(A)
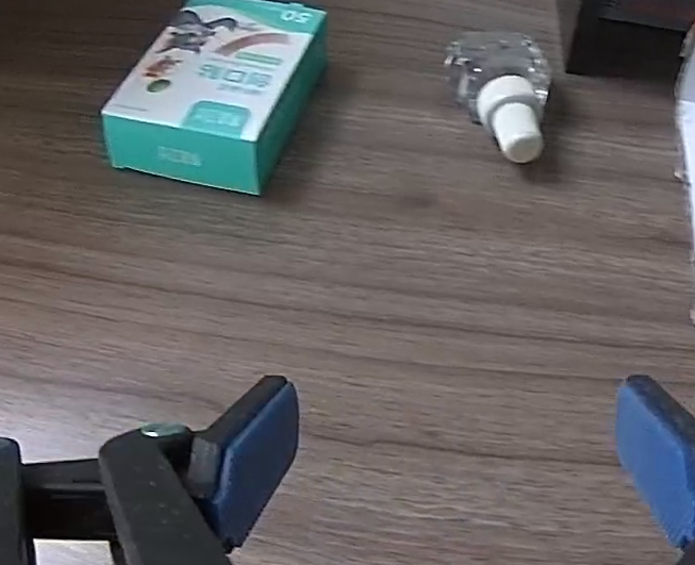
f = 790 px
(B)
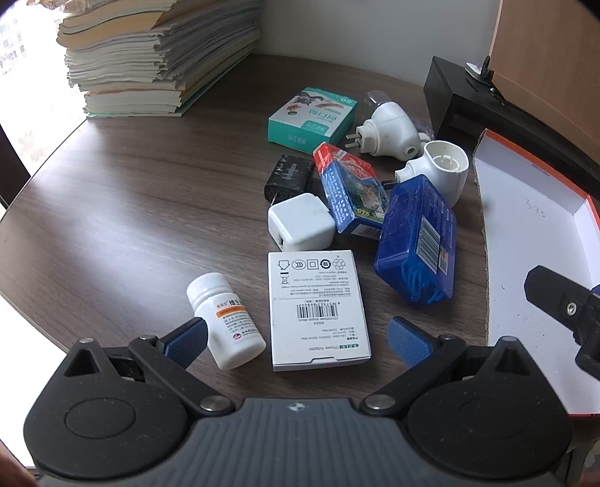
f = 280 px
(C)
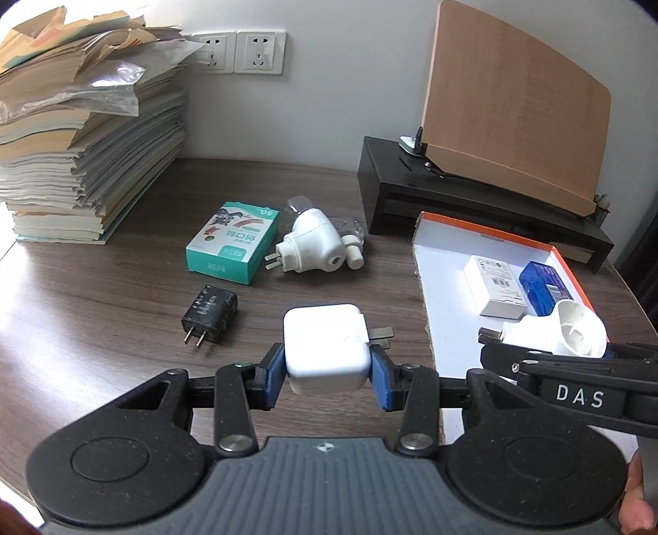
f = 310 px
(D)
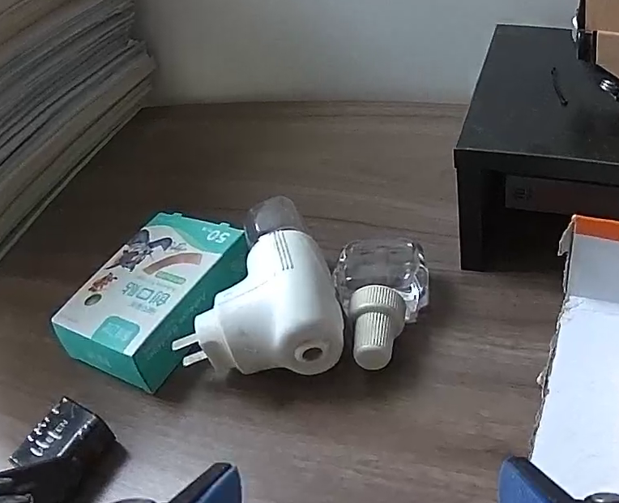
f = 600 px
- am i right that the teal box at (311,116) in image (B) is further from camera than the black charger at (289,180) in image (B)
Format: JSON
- {"estimate": true}
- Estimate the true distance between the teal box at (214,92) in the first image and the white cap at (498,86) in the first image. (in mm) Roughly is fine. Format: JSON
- {"estimate_mm": 123}
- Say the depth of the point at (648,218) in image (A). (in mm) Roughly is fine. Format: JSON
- {"estimate_mm": 324}
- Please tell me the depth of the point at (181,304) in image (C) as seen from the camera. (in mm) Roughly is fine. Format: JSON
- {"estimate_mm": 273}
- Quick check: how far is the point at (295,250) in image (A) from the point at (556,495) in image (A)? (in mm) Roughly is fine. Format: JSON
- {"estimate_mm": 137}
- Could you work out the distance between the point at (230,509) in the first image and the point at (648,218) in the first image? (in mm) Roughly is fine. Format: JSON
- {"estimate_mm": 267}
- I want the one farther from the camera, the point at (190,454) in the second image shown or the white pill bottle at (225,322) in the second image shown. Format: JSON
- {"estimate": "white pill bottle at (225,322) in the second image shown"}
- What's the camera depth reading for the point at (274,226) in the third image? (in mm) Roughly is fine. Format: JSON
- {"estimate_mm": 346}
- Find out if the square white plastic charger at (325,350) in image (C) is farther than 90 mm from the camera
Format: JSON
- {"estimate": true}
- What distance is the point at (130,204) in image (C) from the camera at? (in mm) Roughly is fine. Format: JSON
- {"estimate_mm": 375}
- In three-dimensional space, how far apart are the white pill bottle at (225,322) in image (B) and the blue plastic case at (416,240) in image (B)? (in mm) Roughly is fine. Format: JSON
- {"estimate_mm": 130}
